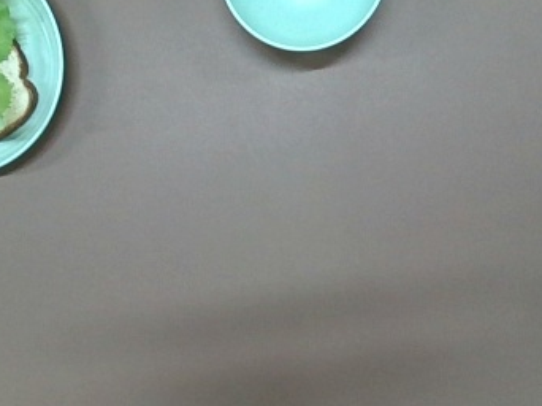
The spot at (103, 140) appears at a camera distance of 22.3 inches.
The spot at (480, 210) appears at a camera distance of 21.9 inches.
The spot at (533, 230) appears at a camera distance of 21.9 inches.
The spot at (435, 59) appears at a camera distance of 21.7 inches.
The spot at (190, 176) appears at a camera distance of 22.2 inches.
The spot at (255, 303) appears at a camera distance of 22.4 inches.
